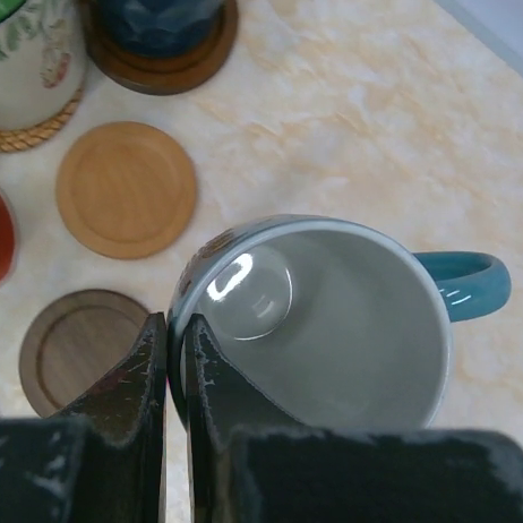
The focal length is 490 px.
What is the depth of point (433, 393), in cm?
14.1
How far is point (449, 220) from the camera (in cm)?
34.8
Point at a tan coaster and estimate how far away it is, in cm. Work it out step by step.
Pixel: (126, 188)
Opposite edges: (63, 159), (189, 222)
Span in the image = √((189 - 63)² + (222 - 159)²) = 141 px
Physical span ≈ 9.0 cm
Depth = focal length × physical span / span in the image = 490 × 9.0 / 141 = 31.3 cm
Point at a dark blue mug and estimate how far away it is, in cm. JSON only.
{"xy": [155, 10], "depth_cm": 26.8}
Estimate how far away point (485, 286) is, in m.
0.157
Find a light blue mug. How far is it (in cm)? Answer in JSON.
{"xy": [324, 322], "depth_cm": 18.5}
